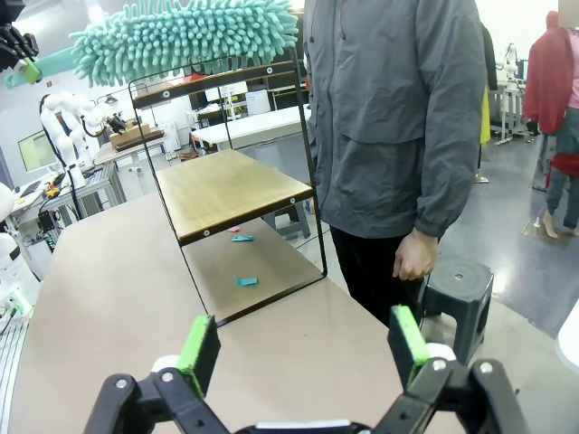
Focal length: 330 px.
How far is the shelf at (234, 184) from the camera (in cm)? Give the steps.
Physical size ~ 20.0 cm
Opposite edges: (166, 210), (276, 169)
Size in pixels = sqrt((276 - 166)**2 + (210 - 169)**2) = 117 px
Depth = focal length * physical size / size in pixels = 330 * 20.0 / 117 = 56.4 cm
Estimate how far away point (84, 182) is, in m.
2.065
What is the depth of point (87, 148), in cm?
241.7
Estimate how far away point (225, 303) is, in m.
0.521
